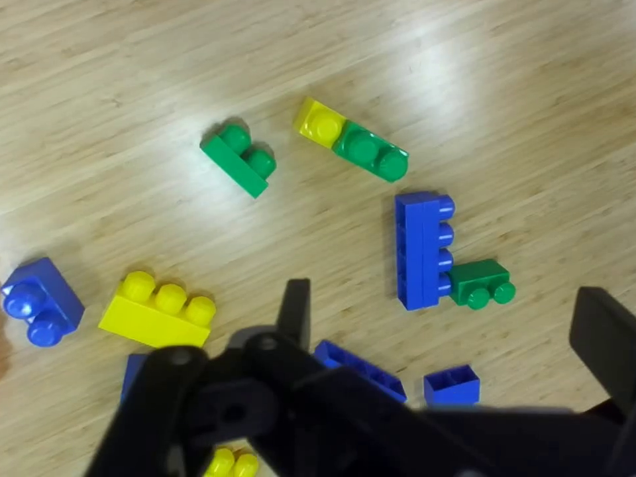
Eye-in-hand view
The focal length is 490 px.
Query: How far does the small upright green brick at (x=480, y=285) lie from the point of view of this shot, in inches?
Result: 20.3
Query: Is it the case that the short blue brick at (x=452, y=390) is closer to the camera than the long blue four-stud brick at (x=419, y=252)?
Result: No
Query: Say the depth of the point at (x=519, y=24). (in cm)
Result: 46.6
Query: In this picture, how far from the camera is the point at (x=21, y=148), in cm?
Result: 42.5
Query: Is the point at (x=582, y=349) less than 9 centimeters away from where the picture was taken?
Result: No
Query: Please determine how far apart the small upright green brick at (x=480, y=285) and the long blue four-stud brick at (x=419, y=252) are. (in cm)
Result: 8.0
